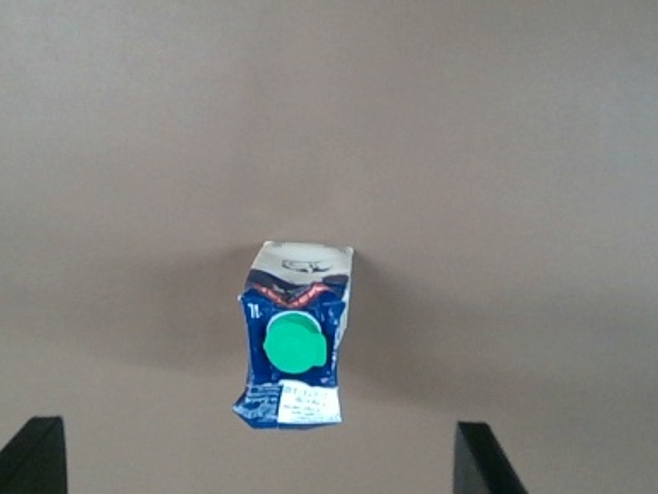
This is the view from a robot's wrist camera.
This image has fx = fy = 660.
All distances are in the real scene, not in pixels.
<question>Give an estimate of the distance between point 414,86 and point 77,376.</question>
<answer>Straight line: 38.3 centimeters.</answer>
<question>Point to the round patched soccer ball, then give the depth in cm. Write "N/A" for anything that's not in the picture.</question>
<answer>N/A</answer>
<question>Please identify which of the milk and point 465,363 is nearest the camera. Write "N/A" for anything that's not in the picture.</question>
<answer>The milk, I think.</answer>
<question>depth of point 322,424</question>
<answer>The depth is 38.6 centimeters.</answer>
